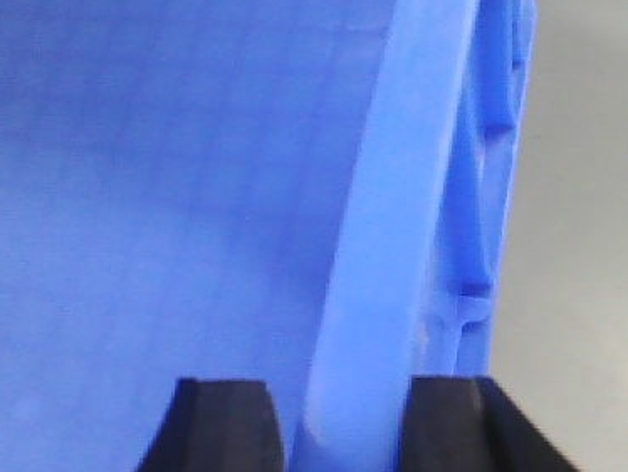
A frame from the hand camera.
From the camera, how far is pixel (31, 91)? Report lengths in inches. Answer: Pixel (31, 91) is at a depth of 14.4 inches.
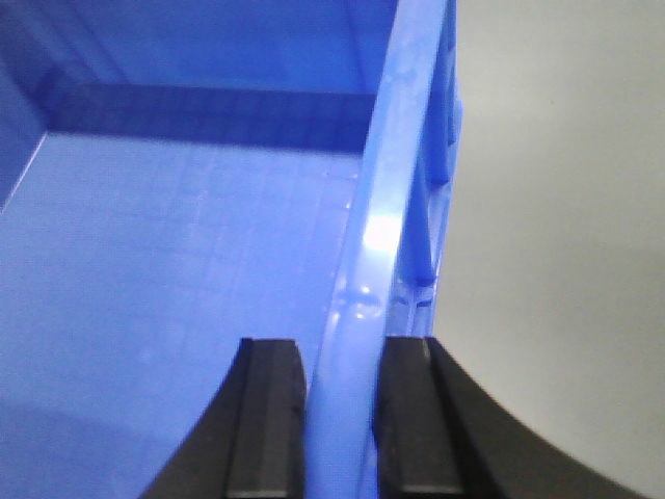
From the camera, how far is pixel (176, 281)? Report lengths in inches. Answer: Pixel (176, 281) is at a depth of 12.8 inches.
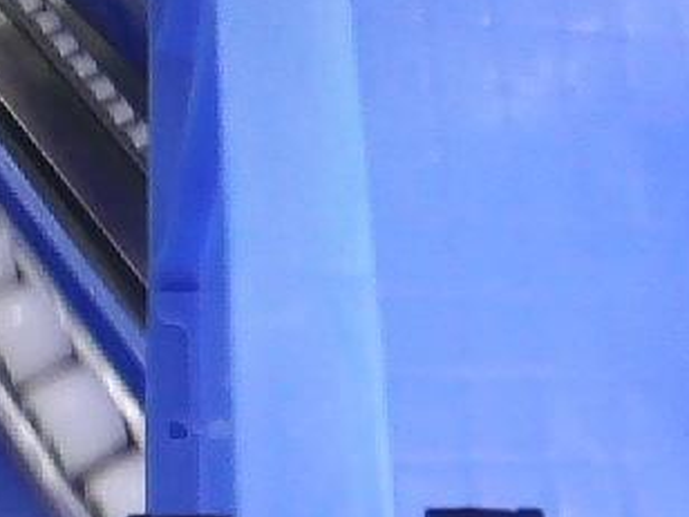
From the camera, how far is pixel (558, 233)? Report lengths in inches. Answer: Pixel (558, 233) is at a depth of 11.9 inches.
